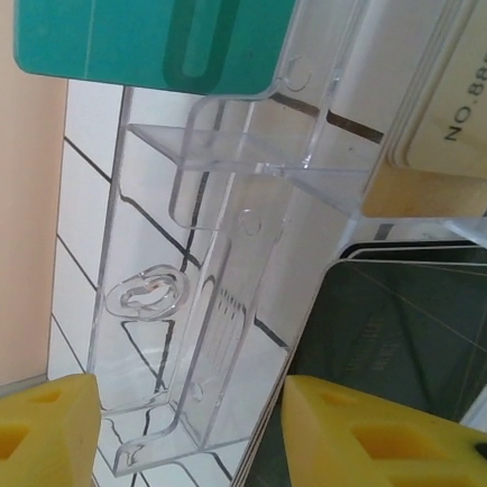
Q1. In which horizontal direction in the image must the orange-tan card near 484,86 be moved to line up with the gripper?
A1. Left.

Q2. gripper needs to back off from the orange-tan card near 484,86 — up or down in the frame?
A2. Down.

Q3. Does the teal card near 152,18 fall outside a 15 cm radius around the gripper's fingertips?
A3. No.

